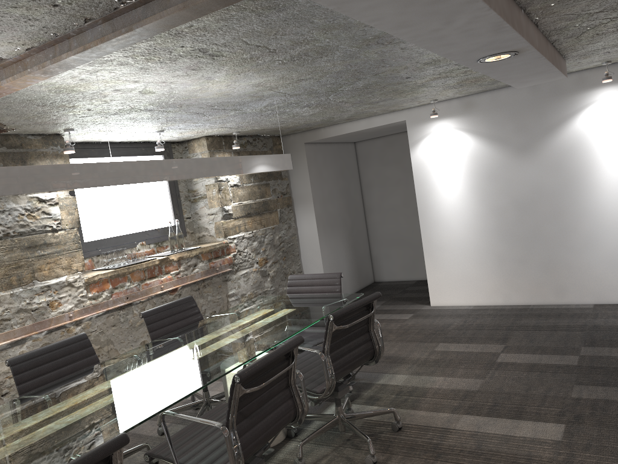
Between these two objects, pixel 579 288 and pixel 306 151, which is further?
pixel 306 151

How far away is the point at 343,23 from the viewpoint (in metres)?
2.29

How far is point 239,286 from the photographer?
558cm

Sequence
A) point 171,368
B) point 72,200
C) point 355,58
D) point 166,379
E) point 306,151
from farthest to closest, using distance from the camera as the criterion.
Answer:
point 306,151 > point 72,200 > point 355,58 > point 171,368 > point 166,379

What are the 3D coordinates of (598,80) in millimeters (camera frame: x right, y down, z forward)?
(2570, -1340, 4744)

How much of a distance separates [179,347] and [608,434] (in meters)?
2.31

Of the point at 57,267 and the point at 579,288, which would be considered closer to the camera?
the point at 57,267

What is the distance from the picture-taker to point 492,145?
17.3 feet

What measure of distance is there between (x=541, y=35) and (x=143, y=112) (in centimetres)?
253

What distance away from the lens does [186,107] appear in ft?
12.0

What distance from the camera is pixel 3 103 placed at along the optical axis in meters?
2.79

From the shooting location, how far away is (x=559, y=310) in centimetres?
501

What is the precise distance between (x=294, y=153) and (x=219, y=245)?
173 cm

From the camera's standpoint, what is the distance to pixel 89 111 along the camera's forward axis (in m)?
3.31

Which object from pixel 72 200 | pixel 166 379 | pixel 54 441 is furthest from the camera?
pixel 72 200

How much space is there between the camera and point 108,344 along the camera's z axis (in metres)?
4.17

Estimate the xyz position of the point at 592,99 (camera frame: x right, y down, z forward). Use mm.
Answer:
(2542, -1181, 4791)

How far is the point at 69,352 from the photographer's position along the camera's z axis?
120 inches

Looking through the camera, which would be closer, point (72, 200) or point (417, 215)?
point (72, 200)

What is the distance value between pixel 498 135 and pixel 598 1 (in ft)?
8.98

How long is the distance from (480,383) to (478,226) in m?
2.22

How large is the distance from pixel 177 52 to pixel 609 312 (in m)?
4.27

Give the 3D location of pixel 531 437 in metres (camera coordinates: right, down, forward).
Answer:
(1.18, 1.09, 2.84)
